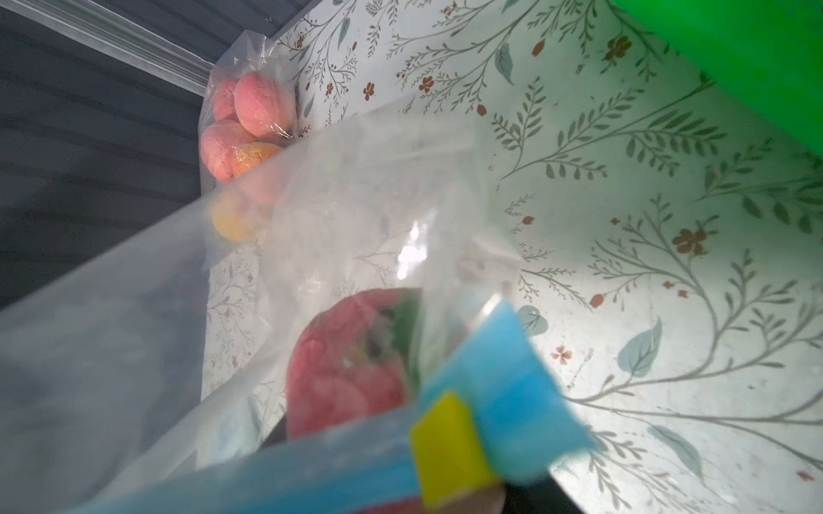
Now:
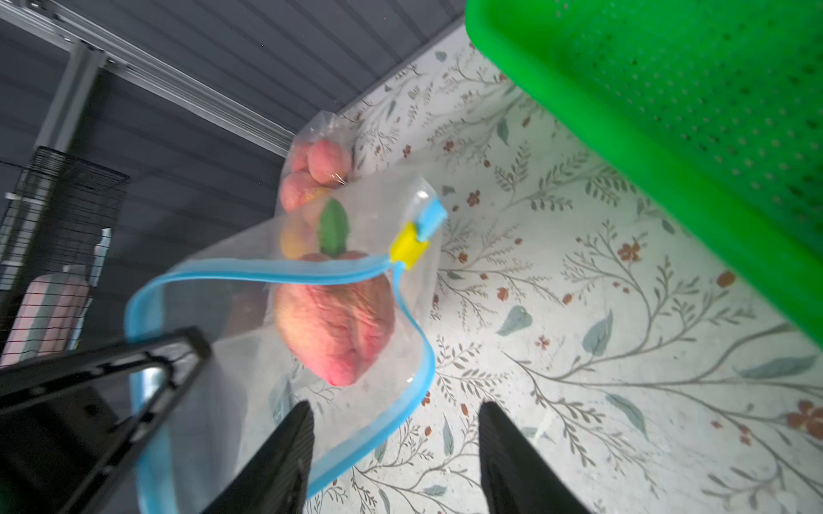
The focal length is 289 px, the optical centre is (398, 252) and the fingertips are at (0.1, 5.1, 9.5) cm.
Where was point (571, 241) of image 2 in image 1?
[604, 222]
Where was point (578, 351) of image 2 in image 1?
[610, 369]
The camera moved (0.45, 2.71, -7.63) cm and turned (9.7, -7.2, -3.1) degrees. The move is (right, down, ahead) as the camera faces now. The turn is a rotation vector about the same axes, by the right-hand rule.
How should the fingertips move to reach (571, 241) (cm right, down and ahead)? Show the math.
Same point in image 1: (604, 222)
Lens distortion: small
Corrected for the turn = (604, 222) rotated by (-9.7, 7.2, 3.1) degrees = (665, 284)
Shift in x = 665 - 571 = 94 px
Pixels from centre = 665 - 398 = 267 px
Depth = (focal length × move right - pixels from centre × move ahead) / shift = (289 × 0.45 - 267 × (-7.63)) / 94 = (130.05 - (-2037.21)) / 94 = 2167.26 / 94 = 23.1 cm
Right of the camera = (x - centre x) × depth / focal length = (571 - 398) × 23.1 / 289 = 13.8 cm
Down from the camera = (y - centre y) × depth / focal length = (241 - 252) × 23.1 / 289 = -0.9 cm
From the fingertips = (right, down, depth) - fingertips = (13.8, -0.9, 23.1) - (0.1, 5.1, 9.5) = (13.7, -6.0, 13.6) cm
Between the fingers? no
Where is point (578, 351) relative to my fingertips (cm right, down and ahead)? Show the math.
Same point in image 1: (610, 369)
Lens distortion: small
Corrected for the turn = (610, 369) rotated by (-9.7, 7.2, 3.1) degrees = (689, 465)
Shift in y = 465 - 351 = 114 px
Pixels from centre = 465 - 252 = 213 px
Depth = (focal length × move down - pixels from centre × move ahead) / shift = (289 × 2.71 - 213 × (-7.63)) / 114 = (783.19 - (-1625.19)) / 114 = 2408.38 / 114 = 21.1 cm
Right of the camera ≈ 13.2 cm
Down from the camera ≈ 6.8 cm
From the fingertips = (right, down, depth) - fingertips = (13.2, 6.8, 21.1) - (0.1, 5.1, 9.5) = (13.1, 1.7, 11.6) cm
Between the fingers? no
